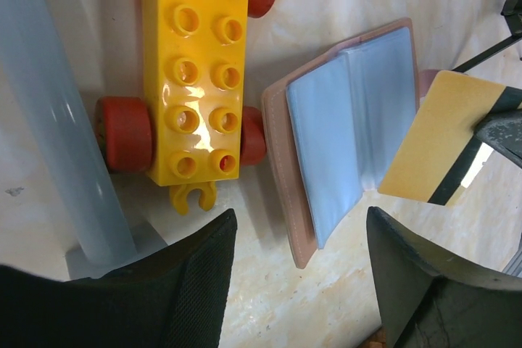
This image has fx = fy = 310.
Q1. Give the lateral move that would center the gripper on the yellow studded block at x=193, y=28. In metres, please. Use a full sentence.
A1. The arm's lateral step to align the jaws with the yellow studded block at x=193, y=28 is 0.04 metres to the left.

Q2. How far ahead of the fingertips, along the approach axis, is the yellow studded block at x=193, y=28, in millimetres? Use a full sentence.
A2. Looking down the gripper's axis, the fingertips are behind the yellow studded block at x=193, y=28 by 20 millimetres.

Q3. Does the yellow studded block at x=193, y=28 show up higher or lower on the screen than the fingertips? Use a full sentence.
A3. The yellow studded block at x=193, y=28 is higher in the picture.

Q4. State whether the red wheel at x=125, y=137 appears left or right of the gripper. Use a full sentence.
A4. With the gripper as reference, the red wheel at x=125, y=137 sits to the left.

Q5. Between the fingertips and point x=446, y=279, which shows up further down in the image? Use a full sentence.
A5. In the image, point x=446, y=279 appears further down.

